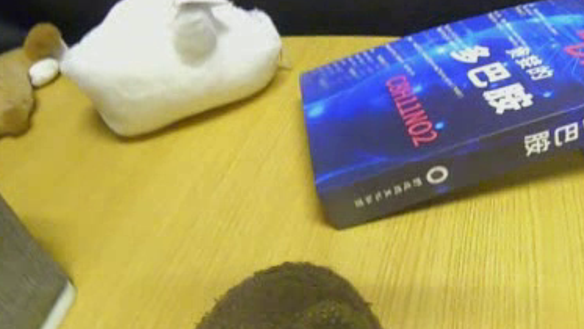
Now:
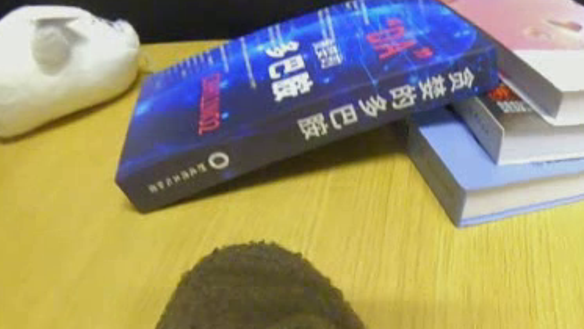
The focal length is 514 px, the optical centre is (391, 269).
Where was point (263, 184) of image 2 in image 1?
[466, 199]
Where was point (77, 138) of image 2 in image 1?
[220, 139]
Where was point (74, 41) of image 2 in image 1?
[219, 29]
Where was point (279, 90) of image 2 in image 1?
[495, 101]
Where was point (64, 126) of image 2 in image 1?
[199, 124]
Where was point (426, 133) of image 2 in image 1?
out of view
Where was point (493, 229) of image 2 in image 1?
out of view
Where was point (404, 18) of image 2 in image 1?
out of view
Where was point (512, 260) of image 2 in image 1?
out of view
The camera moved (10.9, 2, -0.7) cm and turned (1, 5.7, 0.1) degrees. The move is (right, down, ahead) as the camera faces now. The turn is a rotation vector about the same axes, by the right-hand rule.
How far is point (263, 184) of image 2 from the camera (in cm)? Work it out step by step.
Same point in image 1: (466, 199)
Lens distortion: too large to triangulate
Depth by eye: about 35.6 cm
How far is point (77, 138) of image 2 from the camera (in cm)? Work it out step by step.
Same point in image 1: (220, 139)
Lens distortion: too large to triangulate
Depth by eye: about 39.4 cm
